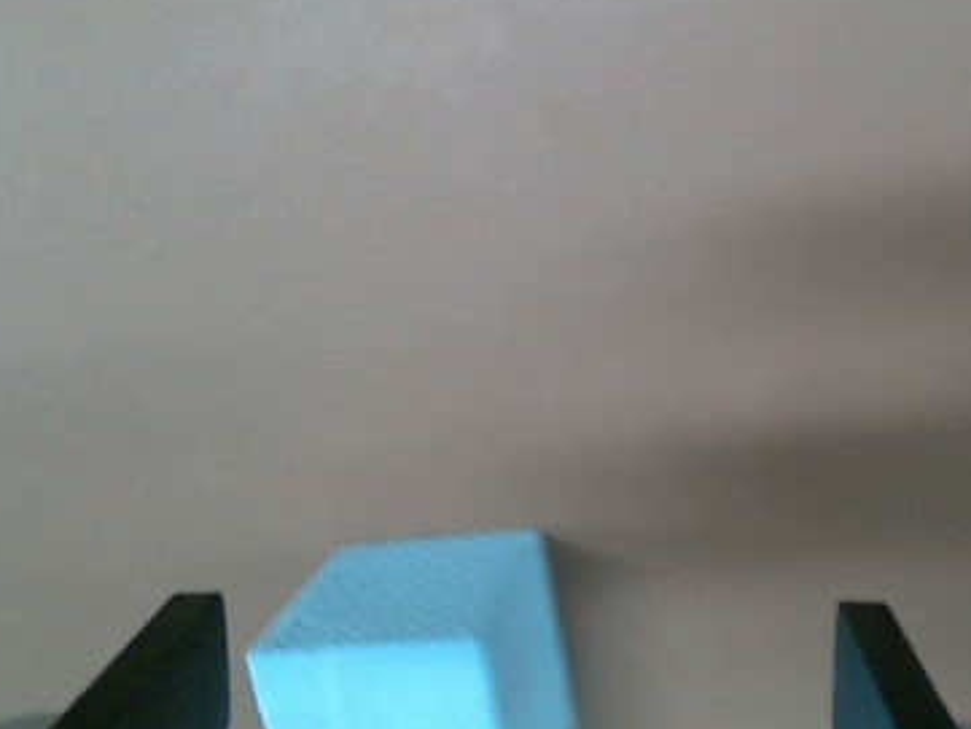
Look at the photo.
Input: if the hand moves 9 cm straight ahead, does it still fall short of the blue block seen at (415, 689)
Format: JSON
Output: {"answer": false}
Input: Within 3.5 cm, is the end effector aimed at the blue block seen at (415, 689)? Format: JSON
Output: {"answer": false}
